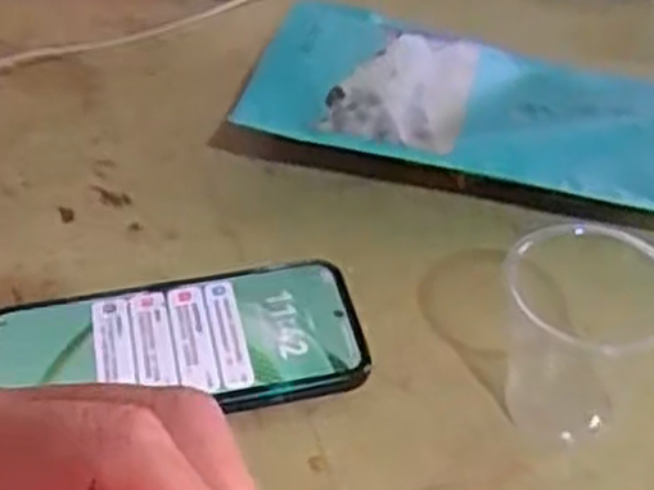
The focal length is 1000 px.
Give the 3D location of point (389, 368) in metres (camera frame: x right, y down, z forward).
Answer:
(0.028, 0.054, 0.436)

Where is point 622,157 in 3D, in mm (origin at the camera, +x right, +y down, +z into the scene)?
(148, -44, 499)

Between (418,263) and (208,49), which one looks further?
(208,49)

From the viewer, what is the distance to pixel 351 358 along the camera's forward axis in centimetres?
42.7

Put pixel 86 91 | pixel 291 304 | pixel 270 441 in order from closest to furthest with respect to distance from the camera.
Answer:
1. pixel 270 441
2. pixel 291 304
3. pixel 86 91

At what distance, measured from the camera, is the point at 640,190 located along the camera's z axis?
48.0 centimetres

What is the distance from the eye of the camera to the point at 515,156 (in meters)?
0.496

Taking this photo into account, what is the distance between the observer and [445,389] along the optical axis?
0.437 metres

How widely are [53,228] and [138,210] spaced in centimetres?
4.4

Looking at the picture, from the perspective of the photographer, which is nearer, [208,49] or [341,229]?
[341,229]

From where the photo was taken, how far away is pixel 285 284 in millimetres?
457

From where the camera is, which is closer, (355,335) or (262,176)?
(355,335)

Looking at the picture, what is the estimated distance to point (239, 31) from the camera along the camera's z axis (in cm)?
63.2

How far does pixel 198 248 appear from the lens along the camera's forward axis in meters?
0.506

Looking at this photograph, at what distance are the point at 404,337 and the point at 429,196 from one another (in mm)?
101

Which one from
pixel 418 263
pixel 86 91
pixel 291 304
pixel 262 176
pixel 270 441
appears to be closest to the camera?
pixel 270 441

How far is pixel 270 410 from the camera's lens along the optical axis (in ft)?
1.363

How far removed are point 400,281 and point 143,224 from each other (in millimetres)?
135

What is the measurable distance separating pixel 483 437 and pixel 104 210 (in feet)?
0.753

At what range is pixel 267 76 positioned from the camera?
1.703 ft

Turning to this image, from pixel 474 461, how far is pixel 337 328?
0.266 ft

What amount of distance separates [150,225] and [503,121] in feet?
0.626

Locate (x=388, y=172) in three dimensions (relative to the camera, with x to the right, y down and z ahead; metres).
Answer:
(0.033, -0.039, 0.540)
